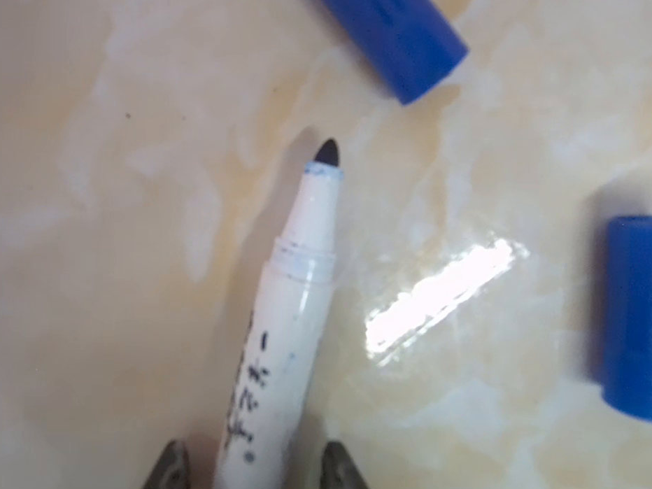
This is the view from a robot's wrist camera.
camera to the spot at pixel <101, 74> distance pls About 8.1 centimetres
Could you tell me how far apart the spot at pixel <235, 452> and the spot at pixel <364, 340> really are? About 3.2 centimetres
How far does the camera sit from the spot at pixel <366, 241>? About 9.6 centimetres
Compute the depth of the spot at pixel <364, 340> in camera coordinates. About 10.0 centimetres
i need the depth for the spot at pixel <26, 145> About 8.1 centimetres
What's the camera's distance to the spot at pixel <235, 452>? About 8.7 centimetres
